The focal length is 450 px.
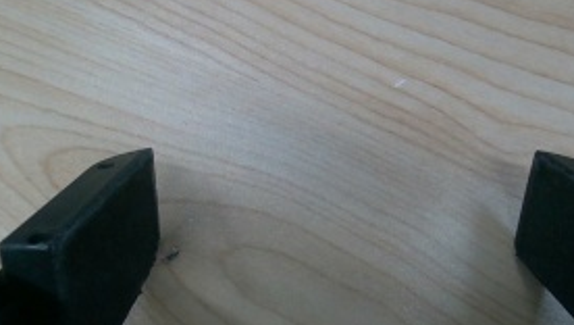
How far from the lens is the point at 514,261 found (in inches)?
3.92

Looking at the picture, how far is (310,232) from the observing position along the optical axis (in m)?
0.104

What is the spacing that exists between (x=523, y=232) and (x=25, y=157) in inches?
4.69

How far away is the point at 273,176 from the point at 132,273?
0.042 meters

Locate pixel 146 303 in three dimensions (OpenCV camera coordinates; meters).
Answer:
(-0.030, 0.030, 0.098)

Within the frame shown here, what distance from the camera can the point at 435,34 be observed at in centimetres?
12.9

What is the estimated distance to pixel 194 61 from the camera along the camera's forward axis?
126mm

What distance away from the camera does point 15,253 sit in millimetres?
60

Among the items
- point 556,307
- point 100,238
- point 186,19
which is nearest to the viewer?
point 100,238

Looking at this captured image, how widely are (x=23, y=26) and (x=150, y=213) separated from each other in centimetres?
8.5

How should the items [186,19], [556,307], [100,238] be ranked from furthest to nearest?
1. [186,19]
2. [556,307]
3. [100,238]

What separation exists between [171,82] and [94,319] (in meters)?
0.071

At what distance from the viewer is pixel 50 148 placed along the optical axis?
11.4cm

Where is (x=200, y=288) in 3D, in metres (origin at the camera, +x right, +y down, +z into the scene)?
(-0.019, 0.027, 0.099)

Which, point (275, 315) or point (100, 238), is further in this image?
point (275, 315)

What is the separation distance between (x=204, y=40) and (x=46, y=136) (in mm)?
49

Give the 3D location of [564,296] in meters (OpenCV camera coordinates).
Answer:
(0.047, 0.023, 0.076)

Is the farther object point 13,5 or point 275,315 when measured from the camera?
point 13,5

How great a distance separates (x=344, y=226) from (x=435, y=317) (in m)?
0.027

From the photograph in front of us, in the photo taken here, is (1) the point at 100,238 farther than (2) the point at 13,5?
No

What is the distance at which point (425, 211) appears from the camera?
0.105 meters

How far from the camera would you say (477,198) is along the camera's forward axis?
0.106 m

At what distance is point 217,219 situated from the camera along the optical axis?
10.5cm
